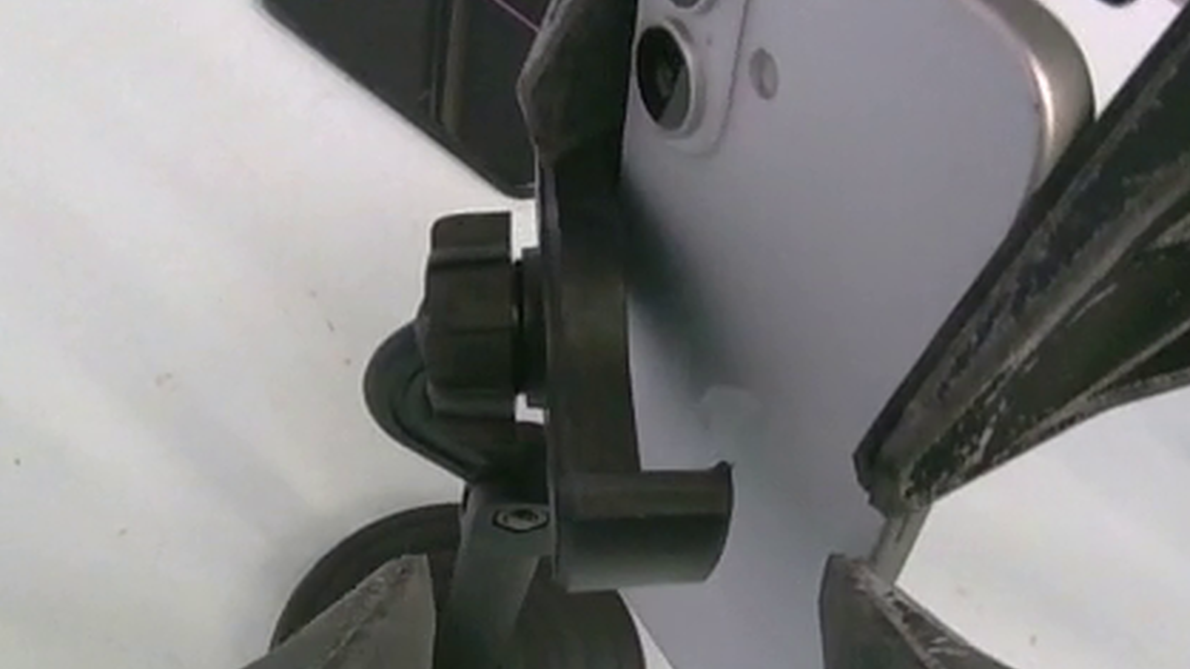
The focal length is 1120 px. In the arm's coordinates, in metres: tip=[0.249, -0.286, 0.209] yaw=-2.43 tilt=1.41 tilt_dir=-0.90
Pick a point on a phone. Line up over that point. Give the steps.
Phone: pixel (385, 7)
Spot straight below the gripper: (620, 568)
Offset right in the image: about -0.063 m
Offset up in the image: about 0.321 m
Image right, in the arm's axes = (cos(yaw), sin(yaw)) = (cos(-2.43), sin(-2.43)) = (-0.757, -0.653)
Image up, in the arm's axes = (-sin(yaw), cos(yaw)) = (0.653, -0.757)
Move = offset right * image right + offset up * image up = -0.063 * (-0.757, -0.653) + 0.321 * (0.653, -0.757) = (0.257, -0.202) m
Goal = tip + move = (0.249, -0.286) + (0.257, -0.202) = (0.506, -0.488) m
Length of the move = sqrt(0.257^2 + (-0.202)^2) = 0.327 m
Lined up before moving (within 0.02 m)? 0.327 >= 0.02, so no
